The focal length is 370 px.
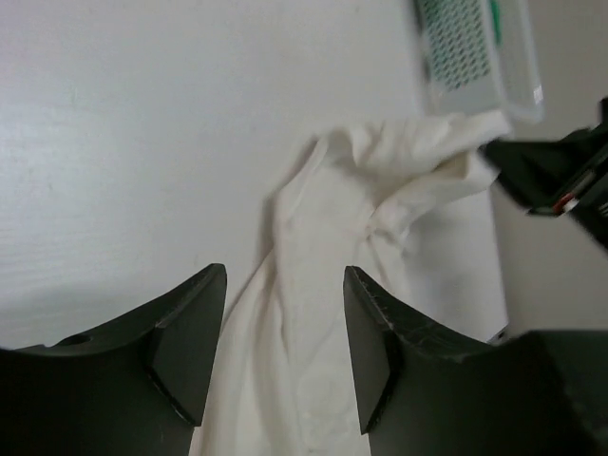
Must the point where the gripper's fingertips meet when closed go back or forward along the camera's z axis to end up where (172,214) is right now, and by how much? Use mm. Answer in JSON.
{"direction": "forward", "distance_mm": 98}

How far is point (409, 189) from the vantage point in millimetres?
395

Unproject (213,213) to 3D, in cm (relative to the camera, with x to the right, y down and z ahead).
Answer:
(-6.0, -1.3, 26.9)

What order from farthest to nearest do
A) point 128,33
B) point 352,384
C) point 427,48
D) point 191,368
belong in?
point 427,48, point 352,384, point 128,33, point 191,368

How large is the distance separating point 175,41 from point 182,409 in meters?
0.253

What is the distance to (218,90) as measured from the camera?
0.937 ft

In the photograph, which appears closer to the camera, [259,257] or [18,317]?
[18,317]

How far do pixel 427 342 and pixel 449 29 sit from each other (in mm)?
579

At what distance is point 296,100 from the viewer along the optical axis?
1.143 feet

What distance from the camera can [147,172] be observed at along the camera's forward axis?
23.8 cm

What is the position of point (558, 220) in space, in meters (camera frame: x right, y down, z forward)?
(0.476, -0.020, 0.671)

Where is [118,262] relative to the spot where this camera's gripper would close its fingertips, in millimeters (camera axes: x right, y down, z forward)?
(-100, 2, 70)

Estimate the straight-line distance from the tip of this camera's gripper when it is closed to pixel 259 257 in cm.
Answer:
14.9

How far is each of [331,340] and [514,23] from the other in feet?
2.181

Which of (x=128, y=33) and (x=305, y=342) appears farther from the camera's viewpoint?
(x=305, y=342)

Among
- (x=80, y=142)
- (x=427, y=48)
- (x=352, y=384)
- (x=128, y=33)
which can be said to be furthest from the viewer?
(x=427, y=48)

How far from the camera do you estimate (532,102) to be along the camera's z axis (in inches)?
25.69

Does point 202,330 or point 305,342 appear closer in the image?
point 202,330

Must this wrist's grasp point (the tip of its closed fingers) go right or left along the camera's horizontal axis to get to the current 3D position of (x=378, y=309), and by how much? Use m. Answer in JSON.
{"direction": "right", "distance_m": 0.026}

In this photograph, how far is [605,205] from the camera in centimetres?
34.0

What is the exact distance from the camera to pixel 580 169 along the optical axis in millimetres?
336

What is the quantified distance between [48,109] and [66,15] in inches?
2.34

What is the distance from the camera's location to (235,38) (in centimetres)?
30.2

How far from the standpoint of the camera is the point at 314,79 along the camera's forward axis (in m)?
0.371

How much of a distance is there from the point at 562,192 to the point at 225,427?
1.148 ft

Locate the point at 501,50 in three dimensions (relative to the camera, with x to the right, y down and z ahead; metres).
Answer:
(0.373, -0.330, 0.673)

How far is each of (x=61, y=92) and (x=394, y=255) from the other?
35.7 centimetres
